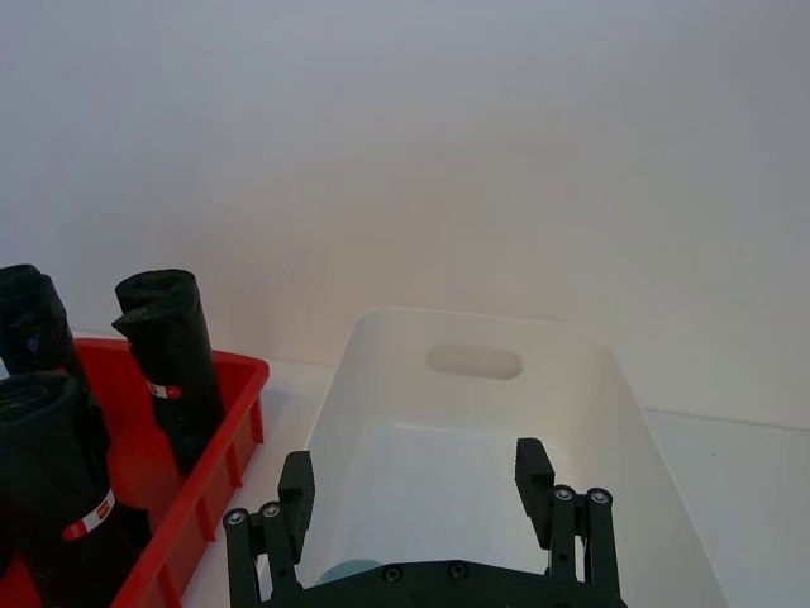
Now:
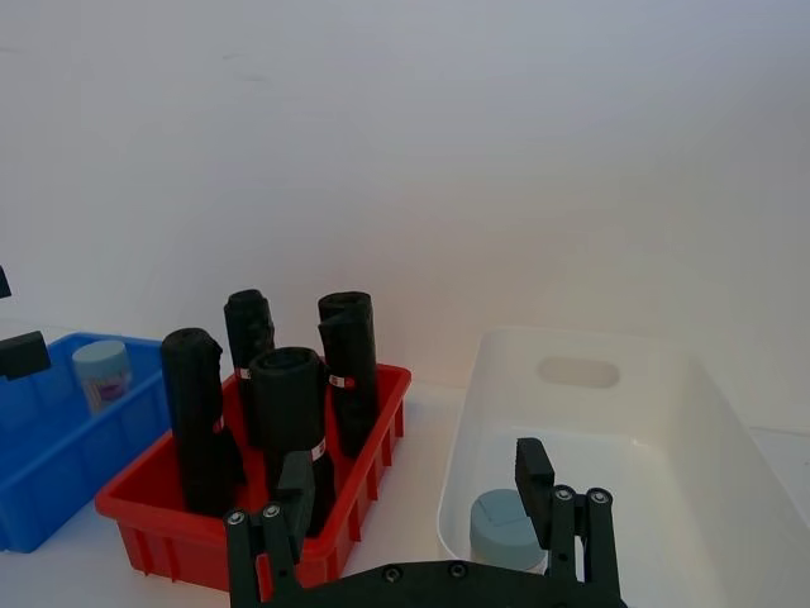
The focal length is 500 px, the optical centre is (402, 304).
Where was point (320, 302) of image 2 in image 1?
[120, 287]
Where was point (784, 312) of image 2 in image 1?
[703, 290]
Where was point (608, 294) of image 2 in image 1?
[512, 265]
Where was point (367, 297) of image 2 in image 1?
[190, 277]
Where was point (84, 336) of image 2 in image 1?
out of view
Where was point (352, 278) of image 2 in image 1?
[201, 238]
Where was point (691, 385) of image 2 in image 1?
[601, 383]
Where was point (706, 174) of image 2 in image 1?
[634, 122]
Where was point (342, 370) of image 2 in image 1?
[162, 376]
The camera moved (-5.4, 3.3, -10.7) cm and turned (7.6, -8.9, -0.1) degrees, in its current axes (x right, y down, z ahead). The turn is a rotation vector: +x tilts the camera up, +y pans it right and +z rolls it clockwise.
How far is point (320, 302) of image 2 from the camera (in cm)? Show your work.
In image 1: (120, 287)
Lens distortion: small
With the camera's turn undone = (120, 287) rotated by (-7.6, 8.9, 0.1) degrees = (214, 352)
Disparity in x = 214 - 320 = -106 px
Pixels from centre = 214 - 402 = -188 px
Depth = (focal length × move right - pixels from centre × move ahead) / disparity = (500 × (-5.4) - (-188) × (-10.7)) / (-106) = (-2700 - 2011.6) / (-106) = -4711.6 / (-106) = 44.4 cm
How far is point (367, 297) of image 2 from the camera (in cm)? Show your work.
In image 1: (190, 277)
Lens distortion: small
With the camera's turn undone = (190, 277) rotated by (-7.6, 8.9, 0.1) degrees = (276, 343)
Disparity in x = 276 - 367 = -91 px
Pixels from centre = 276 - 402 = -126 px
Depth = (focal length × move right - pixels from centre × move ahead) / disparity = (500 × (-5.4) - (-126) × (-10.7)) / (-91) = (-2700 - 1348.2) / (-91) = -4048.2 / (-91) = 44.5 cm
